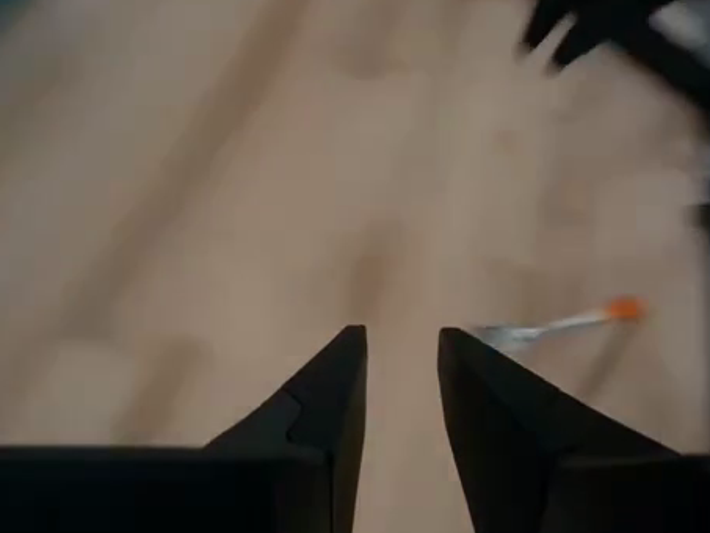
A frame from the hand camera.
As the crow flies, the spot at (x=380, y=253) to the orange-handled fork at (x=566, y=320) is 16.2 cm.
Between the orange-handled fork at (x=566, y=320) and the spot at (x=85, y=240), the more distant from the lens is the orange-handled fork at (x=566, y=320).
Going straight from the spot at (x=685, y=115) to the spot at (x=57, y=32) covers 63.7 cm.
Looking at the spot at (x=685, y=115) and the spot at (x=57, y=32), the one further back is the spot at (x=685, y=115).
Of the spot at (x=695, y=245) and the spot at (x=427, y=134), the one with the larger depth is the spot at (x=695, y=245).
